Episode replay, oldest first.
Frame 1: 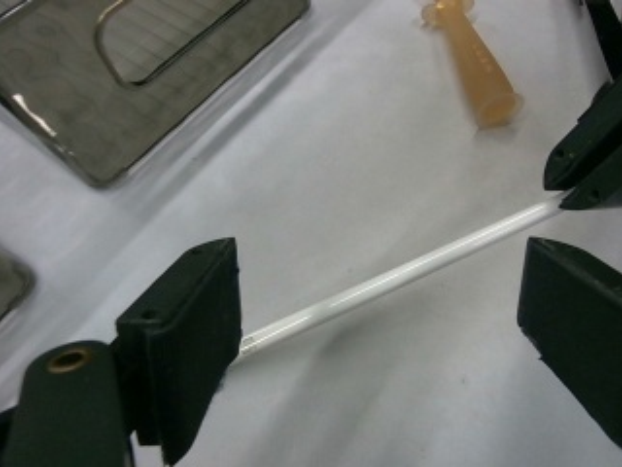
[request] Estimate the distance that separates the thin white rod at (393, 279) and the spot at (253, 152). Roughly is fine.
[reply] 9 centimeters
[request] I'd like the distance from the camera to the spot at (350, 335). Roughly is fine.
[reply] 15 centimeters
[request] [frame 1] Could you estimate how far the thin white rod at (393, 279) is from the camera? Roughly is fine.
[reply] 15 centimeters
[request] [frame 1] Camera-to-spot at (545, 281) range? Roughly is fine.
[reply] 8 centimeters
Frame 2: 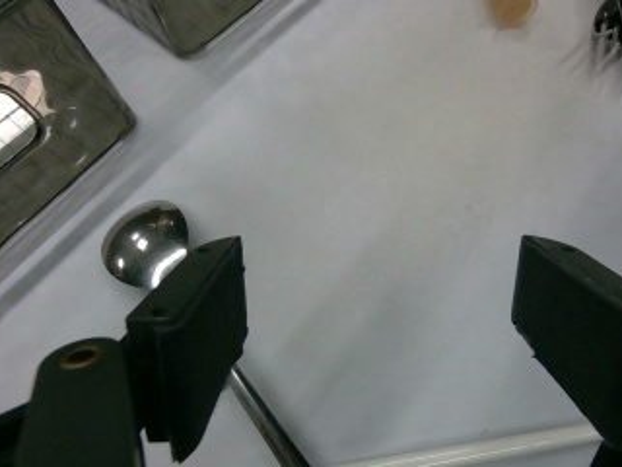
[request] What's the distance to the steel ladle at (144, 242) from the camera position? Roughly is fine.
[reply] 18 centimeters
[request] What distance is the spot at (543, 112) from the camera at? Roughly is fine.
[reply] 20 centimeters
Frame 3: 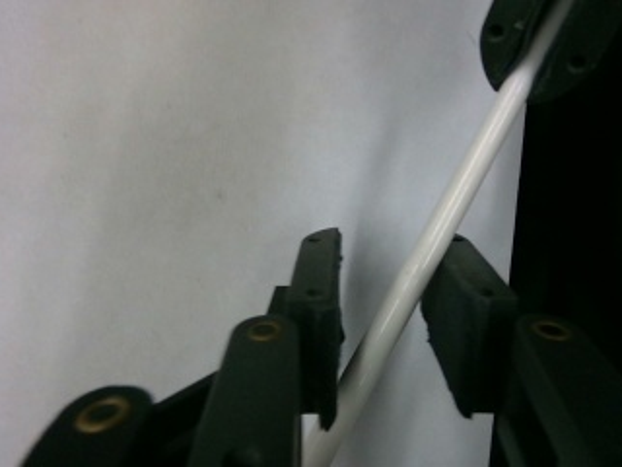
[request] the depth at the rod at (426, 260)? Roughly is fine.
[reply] 8 centimeters
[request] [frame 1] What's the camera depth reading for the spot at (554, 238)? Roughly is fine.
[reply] 16 centimeters
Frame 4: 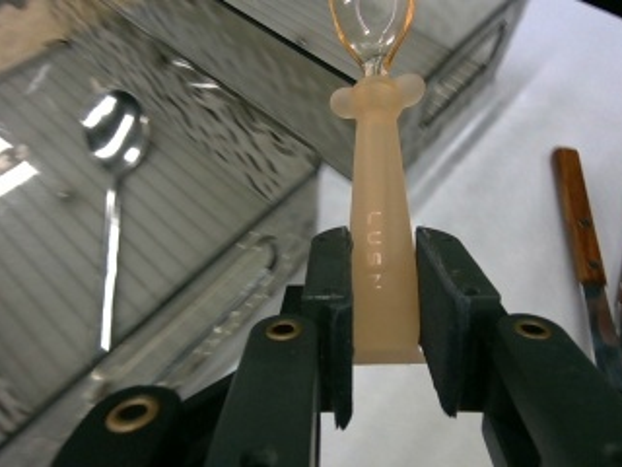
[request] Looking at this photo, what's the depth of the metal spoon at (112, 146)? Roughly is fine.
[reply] 25 centimeters
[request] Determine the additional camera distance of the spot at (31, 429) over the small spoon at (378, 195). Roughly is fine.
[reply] 4 centimeters
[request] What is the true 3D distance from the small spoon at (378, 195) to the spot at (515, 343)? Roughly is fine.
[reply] 4 centimeters
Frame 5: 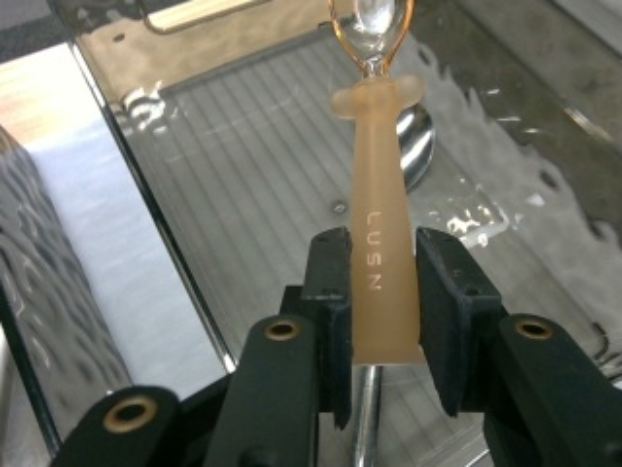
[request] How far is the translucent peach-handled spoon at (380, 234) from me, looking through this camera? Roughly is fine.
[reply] 9 centimeters
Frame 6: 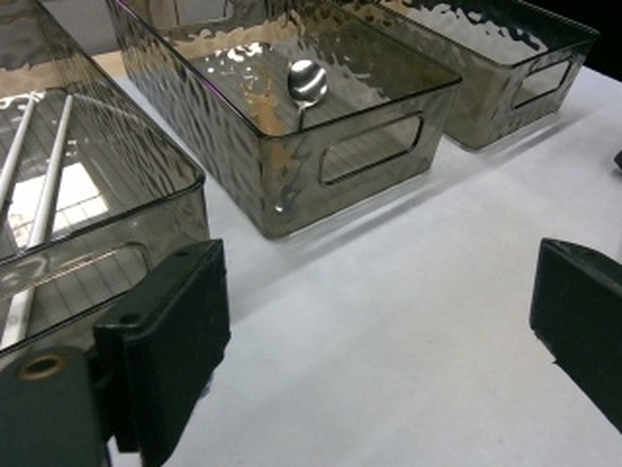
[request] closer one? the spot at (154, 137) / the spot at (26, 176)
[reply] the spot at (154, 137)
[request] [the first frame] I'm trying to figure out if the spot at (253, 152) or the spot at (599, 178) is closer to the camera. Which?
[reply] the spot at (599, 178)
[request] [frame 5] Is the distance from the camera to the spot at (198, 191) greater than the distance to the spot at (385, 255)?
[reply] yes
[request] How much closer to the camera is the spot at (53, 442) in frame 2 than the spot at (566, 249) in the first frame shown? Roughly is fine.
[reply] 3 centimeters
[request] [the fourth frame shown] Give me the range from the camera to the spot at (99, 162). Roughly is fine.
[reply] 26 centimeters
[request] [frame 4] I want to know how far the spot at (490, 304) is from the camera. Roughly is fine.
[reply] 7 centimeters
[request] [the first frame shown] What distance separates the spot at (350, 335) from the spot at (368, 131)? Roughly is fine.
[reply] 9 centimeters
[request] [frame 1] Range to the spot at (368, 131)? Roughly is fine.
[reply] 19 centimeters
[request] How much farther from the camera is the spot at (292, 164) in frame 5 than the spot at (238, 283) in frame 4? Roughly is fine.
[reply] 6 centimeters
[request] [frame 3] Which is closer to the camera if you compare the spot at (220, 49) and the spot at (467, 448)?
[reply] the spot at (467, 448)
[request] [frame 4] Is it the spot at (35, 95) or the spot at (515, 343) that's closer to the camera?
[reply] the spot at (515, 343)
